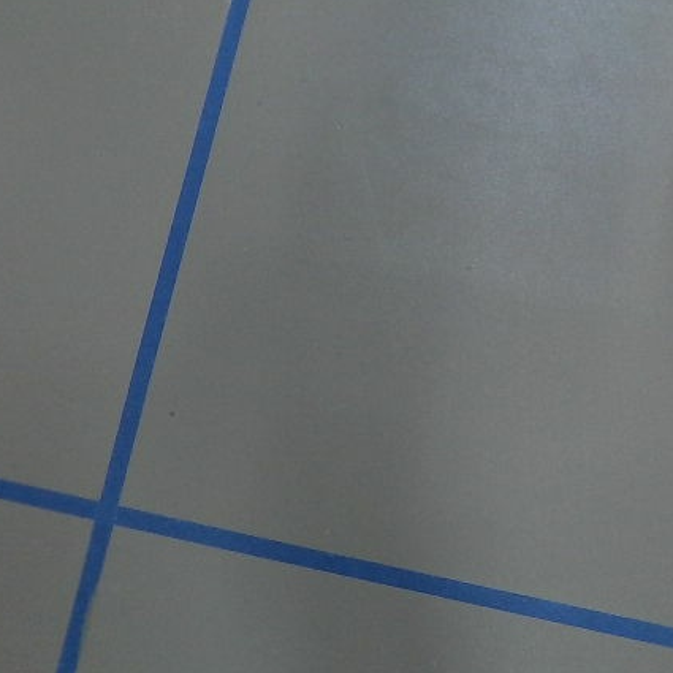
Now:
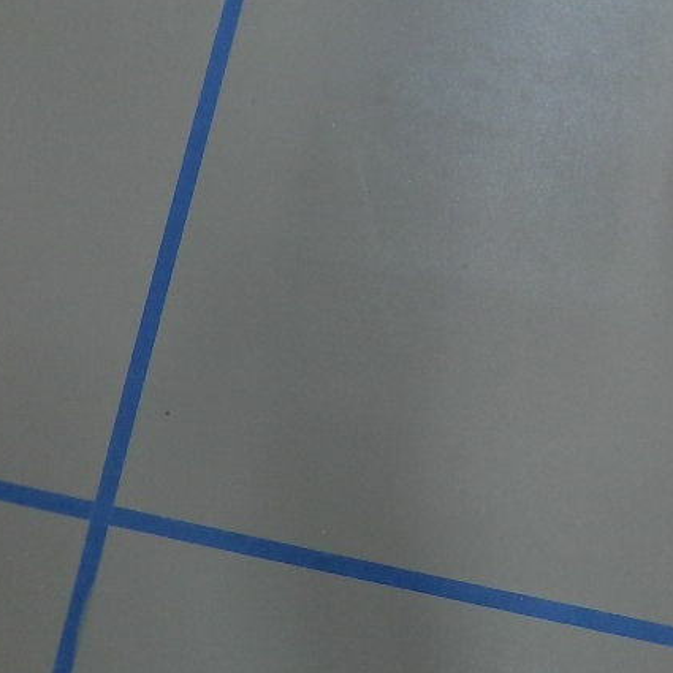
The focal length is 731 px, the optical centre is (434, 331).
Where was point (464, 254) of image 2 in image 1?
[468, 255]
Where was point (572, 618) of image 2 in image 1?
[575, 619]
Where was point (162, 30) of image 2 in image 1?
[168, 32]
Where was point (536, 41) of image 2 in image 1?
[540, 44]
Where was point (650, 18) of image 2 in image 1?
[654, 21]
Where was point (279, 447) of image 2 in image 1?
[283, 447]
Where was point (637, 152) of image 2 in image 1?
[641, 155]
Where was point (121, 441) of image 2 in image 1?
[125, 440]
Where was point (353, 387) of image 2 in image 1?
[357, 388]
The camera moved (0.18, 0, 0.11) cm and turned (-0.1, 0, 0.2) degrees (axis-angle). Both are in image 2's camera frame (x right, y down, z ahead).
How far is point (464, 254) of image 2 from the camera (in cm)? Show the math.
In image 1: (468, 255)
Lens distortion: small
Corrected for the turn = (468, 255) rotated by (0.1, 0, -0.2) degrees = (468, 254)
Shift in x = 468 - 464 = 4 px, too small to triangulate
Estimated depth ≈ 39.0 cm
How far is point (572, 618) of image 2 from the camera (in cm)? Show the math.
In image 1: (575, 619)
Lens distortion: small
Corrected for the turn = (575, 619) rotated by (0.1, 0, -0.2) degrees = (576, 617)
Shift in x = 576 - 572 = 4 px, too small to triangulate
Estimated depth ≈ 37.4 cm
